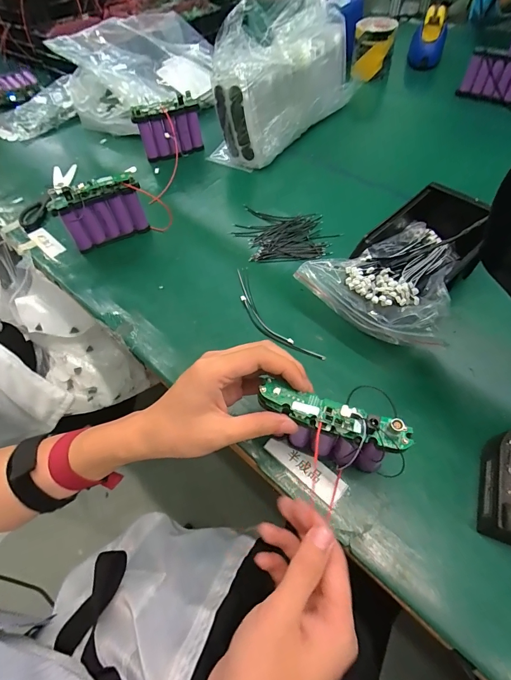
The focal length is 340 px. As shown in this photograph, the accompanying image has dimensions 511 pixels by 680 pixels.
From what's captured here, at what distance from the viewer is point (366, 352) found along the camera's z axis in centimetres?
39.9

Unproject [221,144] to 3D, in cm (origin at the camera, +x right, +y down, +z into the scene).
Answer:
(-6.8, -38.8, 67.9)

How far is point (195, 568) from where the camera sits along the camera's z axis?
0.420m

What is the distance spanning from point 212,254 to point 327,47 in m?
0.463

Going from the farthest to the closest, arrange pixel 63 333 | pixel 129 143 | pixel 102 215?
pixel 129 143 → pixel 63 333 → pixel 102 215

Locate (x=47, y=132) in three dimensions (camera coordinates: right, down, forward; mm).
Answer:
(-488, -488, 804)

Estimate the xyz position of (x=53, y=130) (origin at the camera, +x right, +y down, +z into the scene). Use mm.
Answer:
(-475, -493, 805)

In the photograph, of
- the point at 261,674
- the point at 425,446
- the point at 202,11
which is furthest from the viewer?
the point at 202,11

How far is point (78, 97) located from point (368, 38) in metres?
0.664

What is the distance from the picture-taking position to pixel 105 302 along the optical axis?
1.531ft

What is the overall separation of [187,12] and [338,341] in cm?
114.4

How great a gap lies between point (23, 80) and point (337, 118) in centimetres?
88.9

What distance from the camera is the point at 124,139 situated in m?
0.743

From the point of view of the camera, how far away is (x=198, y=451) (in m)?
0.273

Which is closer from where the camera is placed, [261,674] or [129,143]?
[261,674]

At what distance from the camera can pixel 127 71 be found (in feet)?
2.197

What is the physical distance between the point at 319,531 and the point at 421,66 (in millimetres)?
1052

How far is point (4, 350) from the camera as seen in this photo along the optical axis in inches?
23.21

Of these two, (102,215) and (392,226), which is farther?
(102,215)

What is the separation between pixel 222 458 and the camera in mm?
1236

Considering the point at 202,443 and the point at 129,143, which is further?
the point at 129,143

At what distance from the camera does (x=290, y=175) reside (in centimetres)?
64.1

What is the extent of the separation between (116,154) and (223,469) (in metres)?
1.009
